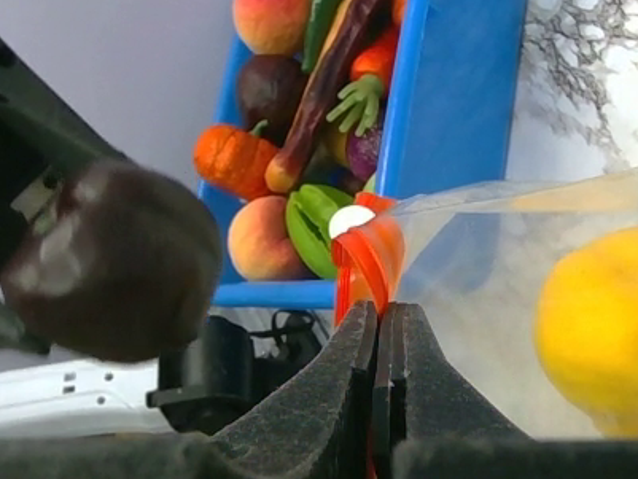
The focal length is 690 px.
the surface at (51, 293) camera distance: 0.212 m.
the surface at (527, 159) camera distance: 0.483 m.
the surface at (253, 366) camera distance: 0.571 m.
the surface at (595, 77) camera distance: 0.448 m.
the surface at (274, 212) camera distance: 0.581 m.
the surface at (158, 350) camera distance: 0.226 m.
